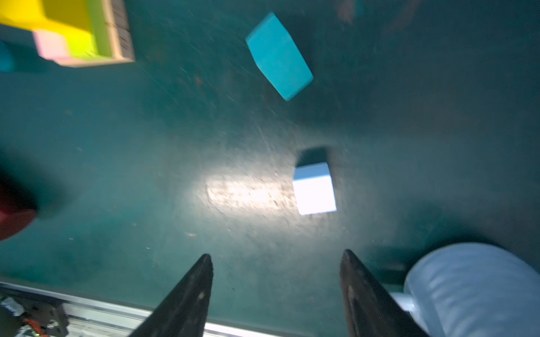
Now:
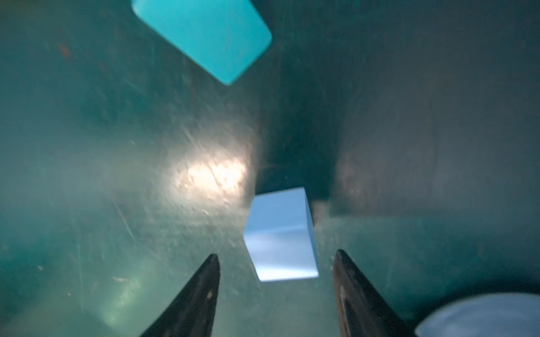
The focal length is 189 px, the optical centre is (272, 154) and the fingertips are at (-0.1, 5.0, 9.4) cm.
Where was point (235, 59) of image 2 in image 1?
[291, 86]
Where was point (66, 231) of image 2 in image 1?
[162, 195]
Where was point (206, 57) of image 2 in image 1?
[279, 85]
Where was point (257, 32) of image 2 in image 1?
[304, 73]
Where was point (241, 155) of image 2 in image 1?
[289, 142]
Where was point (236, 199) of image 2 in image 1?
[283, 170]
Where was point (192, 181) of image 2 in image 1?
[257, 157]
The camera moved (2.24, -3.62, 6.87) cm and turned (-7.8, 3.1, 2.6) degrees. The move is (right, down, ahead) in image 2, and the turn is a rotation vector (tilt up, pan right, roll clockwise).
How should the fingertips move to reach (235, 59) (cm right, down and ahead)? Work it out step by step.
Same point in image 1: (291, 86)
Lens distortion: small
With the camera's turn undone = (291, 86) rotated by (7.8, -3.1, -2.6) degrees = (278, 55)
Shift in x = 278 - 235 = 43 px
Pixels from centre = 278 - 272 = 6 px
Depth = (focal length * move right - pixels from centre * move ahead) / shift = (189 * 2.24 - 6 * 6.87) / 43 = (423.36 - 41.22) / 43 = 382.14 / 43 = 8.9 cm
Right of the camera ~ -1.7 cm
Down from the camera ~ -4.2 cm
From the fingertips = (right, down, depth) - fingertips = (-1.7, -4.2, 8.9) - (-0.1, 5.0, 9.4) = (-1.6, -9.2, -0.5) cm
Between the fingers? no
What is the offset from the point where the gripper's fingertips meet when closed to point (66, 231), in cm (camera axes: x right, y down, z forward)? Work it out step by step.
Same point in image 1: (162, 195)
Lens distortion: small
With the camera's turn undone = (162, 195) rotated by (7.8, -3.1, -2.6) degrees = (152, 175)
Shift in x = 152 - 66 = 86 px
Pixels from centre = 152 - 272 = -120 px
Depth = (focal length * move right - pixels from centre * move ahead) / shift = (189 * 2.24 - (-120) * 6.87) / 86 = (423.36 - (-824.4)) / 86 = 1247.76 / 86 = 14.5 cm
Right of the camera ~ -15.7 cm
Down from the camera ~ 5.6 cm
From the fingertips = (right, down, depth) - fingertips = (-15.7, 5.6, 14.5) - (-0.1, 5.0, 9.4) = (-15.6, 0.6, 5.1) cm
Between the fingers? no
